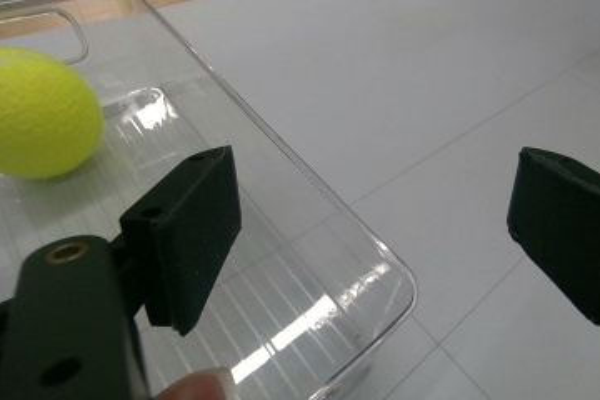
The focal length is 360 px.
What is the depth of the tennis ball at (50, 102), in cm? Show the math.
Real size ≈ 6.2 cm
Endpoints: (50, 57), (50, 175)
Apparent size = 175 − 57 = 118 px
Depth = focal length × real size ÷ apparent size = 360 × 6.2 ÷ 118 = 18.9 cm
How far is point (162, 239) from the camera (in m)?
0.070
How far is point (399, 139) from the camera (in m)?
0.268
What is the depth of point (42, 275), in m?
0.062
